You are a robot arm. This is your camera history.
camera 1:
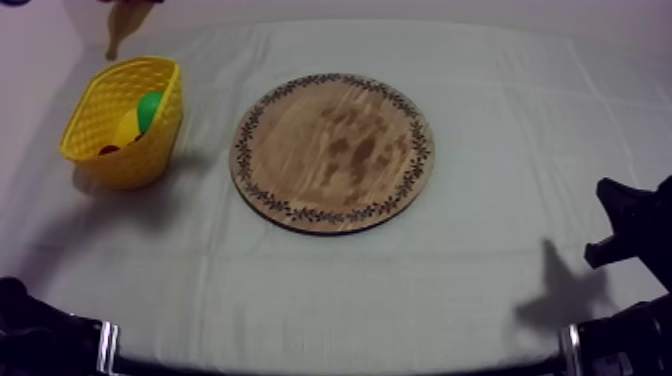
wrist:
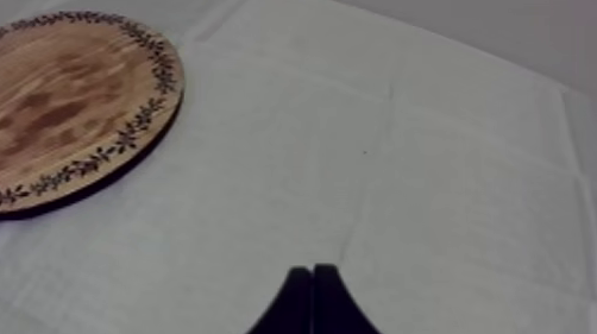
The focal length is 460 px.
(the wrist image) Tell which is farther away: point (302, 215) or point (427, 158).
point (427, 158)
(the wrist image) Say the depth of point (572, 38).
0.542 m
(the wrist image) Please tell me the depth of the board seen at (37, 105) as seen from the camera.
0.367 m
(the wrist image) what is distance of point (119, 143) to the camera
0.346 m
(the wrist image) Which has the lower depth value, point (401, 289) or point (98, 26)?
point (401, 289)
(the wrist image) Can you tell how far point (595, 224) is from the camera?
0.384 m
